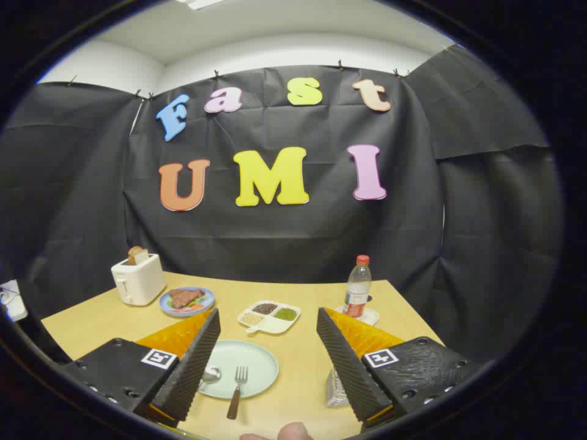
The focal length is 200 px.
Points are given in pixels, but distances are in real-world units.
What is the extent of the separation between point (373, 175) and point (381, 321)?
72.8cm

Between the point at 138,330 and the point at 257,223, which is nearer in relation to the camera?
the point at 138,330

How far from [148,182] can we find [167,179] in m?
0.145

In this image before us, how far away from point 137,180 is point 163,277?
759mm

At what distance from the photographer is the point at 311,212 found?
90.9 cm

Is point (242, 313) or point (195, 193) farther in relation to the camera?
point (195, 193)

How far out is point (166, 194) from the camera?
919 millimetres

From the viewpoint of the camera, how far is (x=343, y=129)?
879 millimetres

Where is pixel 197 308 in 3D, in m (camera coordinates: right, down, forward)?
(-0.279, 0.303, 0.476)

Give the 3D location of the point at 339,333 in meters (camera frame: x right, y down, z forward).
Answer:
(0.030, 0.079, 0.099)

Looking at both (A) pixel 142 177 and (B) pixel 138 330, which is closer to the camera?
(B) pixel 138 330

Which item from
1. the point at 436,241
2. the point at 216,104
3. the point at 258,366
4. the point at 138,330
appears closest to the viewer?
the point at 258,366

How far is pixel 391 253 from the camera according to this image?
881mm

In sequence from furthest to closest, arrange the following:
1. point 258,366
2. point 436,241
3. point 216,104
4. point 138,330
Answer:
point 216,104 → point 436,241 → point 138,330 → point 258,366

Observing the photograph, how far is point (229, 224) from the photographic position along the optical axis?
92.3 centimetres

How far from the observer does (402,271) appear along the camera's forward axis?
85.8 centimetres

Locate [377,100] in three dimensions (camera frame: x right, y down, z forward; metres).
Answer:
(0.496, -0.770, 0.831)

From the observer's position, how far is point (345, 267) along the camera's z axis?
2.990ft

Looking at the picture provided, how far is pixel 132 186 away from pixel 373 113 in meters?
1.493

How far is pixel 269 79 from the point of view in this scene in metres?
0.889

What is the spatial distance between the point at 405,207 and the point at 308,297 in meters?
0.658

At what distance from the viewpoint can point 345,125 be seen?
0.876 metres

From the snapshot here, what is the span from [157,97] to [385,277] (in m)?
2.039
